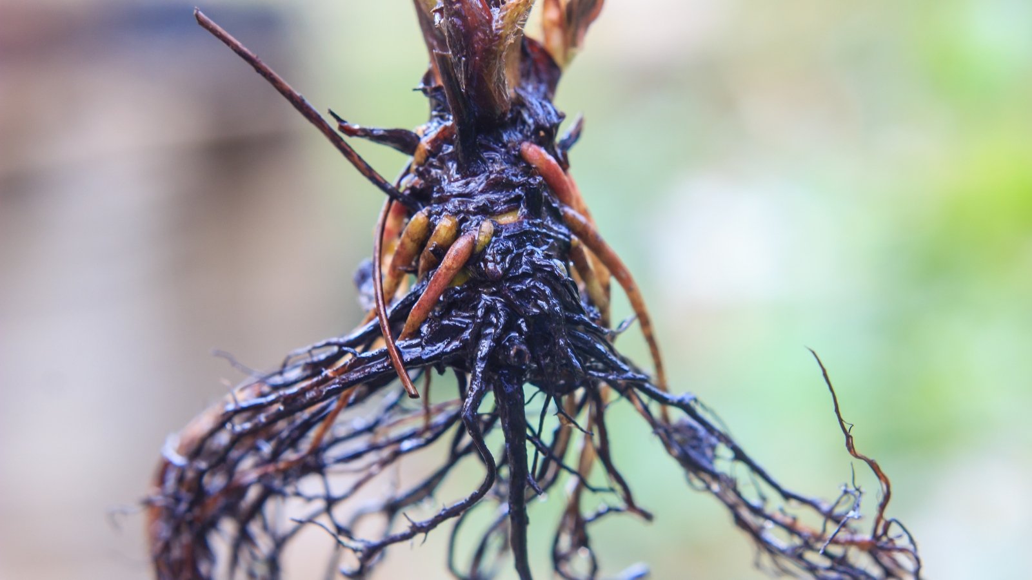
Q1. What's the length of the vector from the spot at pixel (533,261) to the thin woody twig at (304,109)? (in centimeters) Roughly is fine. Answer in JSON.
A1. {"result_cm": 4}

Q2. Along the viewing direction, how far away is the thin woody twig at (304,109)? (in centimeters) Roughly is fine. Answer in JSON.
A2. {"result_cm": 12}

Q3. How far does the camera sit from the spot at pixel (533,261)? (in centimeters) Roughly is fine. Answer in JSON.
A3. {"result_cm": 12}

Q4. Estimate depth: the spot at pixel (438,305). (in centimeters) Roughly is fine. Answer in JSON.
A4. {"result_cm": 12}

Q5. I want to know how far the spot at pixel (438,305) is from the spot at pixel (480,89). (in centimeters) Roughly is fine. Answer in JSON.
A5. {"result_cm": 3}

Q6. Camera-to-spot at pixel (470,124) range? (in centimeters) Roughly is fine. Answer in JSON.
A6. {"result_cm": 12}

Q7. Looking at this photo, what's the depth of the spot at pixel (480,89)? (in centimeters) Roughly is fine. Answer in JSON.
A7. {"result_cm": 12}

